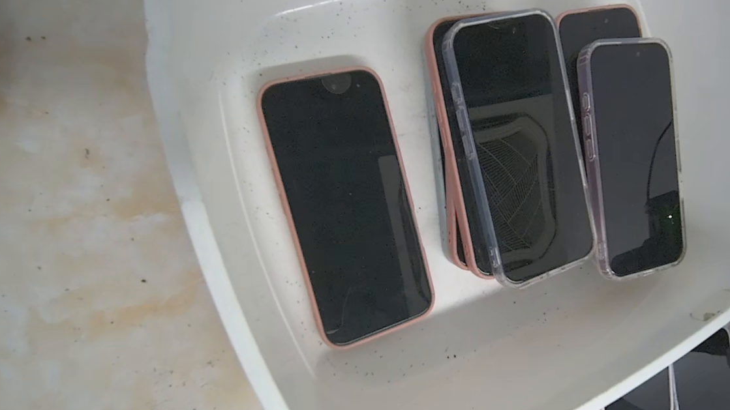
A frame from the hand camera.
Input: Determine whether the lone pink-cased phone at (344, 205) is narrower than 0.04 m.
Output: No
